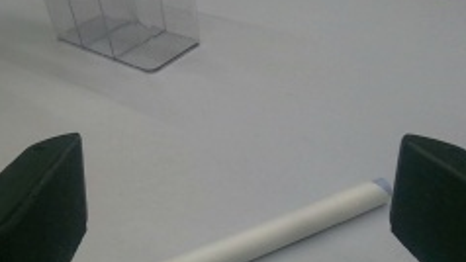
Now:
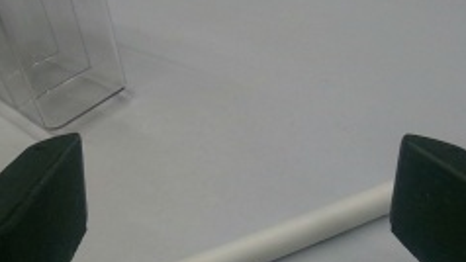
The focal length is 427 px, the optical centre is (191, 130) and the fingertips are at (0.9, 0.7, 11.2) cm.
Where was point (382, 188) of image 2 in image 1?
[356, 190]
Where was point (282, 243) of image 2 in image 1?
[249, 248]
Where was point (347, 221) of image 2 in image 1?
[315, 225]
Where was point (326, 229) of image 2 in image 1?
[297, 231]
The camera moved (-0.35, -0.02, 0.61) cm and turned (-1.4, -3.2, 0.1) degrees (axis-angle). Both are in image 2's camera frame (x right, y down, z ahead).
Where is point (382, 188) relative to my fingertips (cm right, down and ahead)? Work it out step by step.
Same point in image 1: (356, 190)
Lens distortion: small
Without the rotation = (356, 190) rotated by (1.4, 3.2, -0.1) degrees = (384, 180)
Shift in y = 180 − 188 = -8 px, too small to triangulate
Depth by eye ≈ 17.5 cm
Right of the camera = (x − centre x) × depth / focal length = (382 − 191) × 17.5 / 427 = 7.8 cm
Down from the camera = (y − centre y) × depth / focal length = (188 − 130) × 17.5 / 427 = 2.4 cm
Offset = (right, down, depth) − fingertips = (7.8, 2.4, 17.5) − (0.9, 0.7, 11.2) = (6.9, 1.7, 6.3) cm
Between the fingers? no
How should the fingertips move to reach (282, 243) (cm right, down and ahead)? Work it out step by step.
Same point in image 1: (249, 248)
Lens distortion: small
Without the rotation = (249, 248) rotated by (1.4, 3.2, -0.1) degrees = (273, 238)
Shift in x = 273 − 282 = -9 px, too small to triangulate
Depth by eye ≈ 16.5 cm
Right of the camera = (x − centre x) × depth / focal length = (282 − 191) × 16.5 / 427 = 3.5 cm
Down from the camera = (y − centre y) × depth / focal length = (243 − 130) × 16.5 / 427 = 4.4 cm
Offset = (right, down, depth) − fingertips = (3.5, 4.4, 16.5) − (0.9, 0.7, 11.2) = (2.6, 3.7, 5.3) cm
Between the fingers? no
